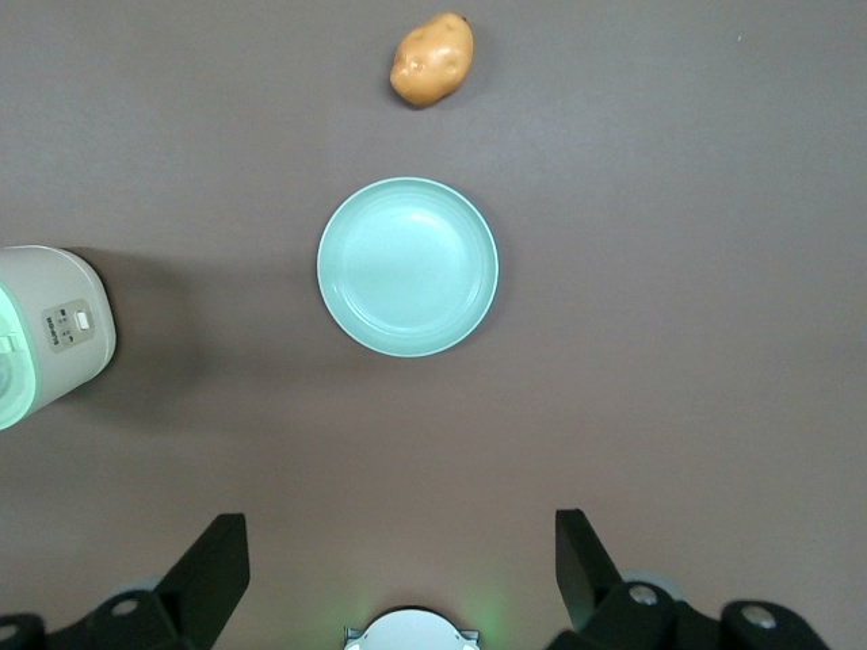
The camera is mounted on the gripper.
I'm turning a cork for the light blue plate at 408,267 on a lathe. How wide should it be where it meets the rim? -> 7.2 in
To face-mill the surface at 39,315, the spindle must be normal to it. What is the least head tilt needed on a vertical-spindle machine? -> 86 degrees
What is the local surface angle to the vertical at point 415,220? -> 88 degrees
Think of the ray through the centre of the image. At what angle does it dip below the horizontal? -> 76 degrees
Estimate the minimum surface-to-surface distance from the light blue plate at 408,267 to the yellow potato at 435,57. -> 2.7 in
